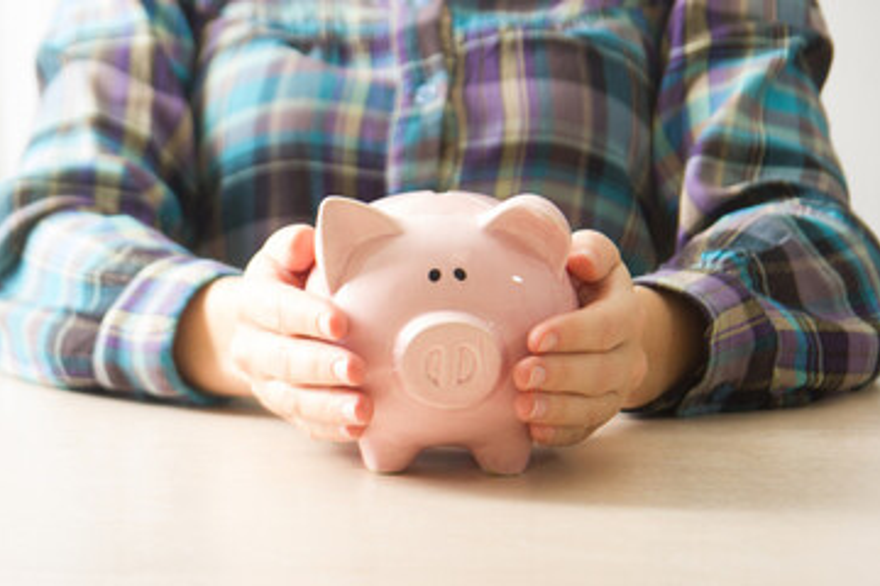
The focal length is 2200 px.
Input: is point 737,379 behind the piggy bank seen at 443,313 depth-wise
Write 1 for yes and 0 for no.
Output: 1
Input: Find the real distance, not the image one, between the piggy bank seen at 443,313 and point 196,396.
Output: 32.7 centimeters
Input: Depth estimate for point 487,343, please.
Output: 105.2 centimeters
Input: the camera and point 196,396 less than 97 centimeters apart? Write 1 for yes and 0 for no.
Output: 0
